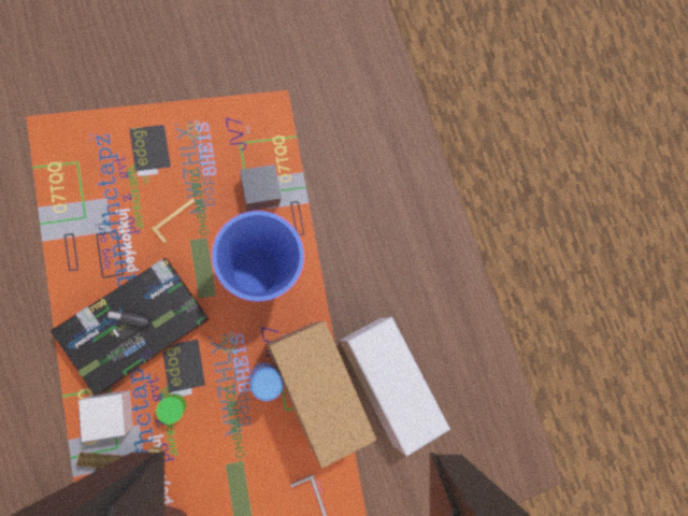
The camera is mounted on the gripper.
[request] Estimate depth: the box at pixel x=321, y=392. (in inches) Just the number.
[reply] 16
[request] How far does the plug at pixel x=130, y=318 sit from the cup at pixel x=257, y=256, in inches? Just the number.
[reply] 5
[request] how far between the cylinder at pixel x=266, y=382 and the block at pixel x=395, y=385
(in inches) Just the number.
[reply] 5
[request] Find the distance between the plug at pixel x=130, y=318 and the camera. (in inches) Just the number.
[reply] 17
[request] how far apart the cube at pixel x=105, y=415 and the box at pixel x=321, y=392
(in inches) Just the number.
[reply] 7
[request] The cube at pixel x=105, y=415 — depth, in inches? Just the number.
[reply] 17
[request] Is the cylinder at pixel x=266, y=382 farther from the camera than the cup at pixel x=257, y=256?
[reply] no
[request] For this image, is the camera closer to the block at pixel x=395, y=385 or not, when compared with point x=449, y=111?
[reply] yes
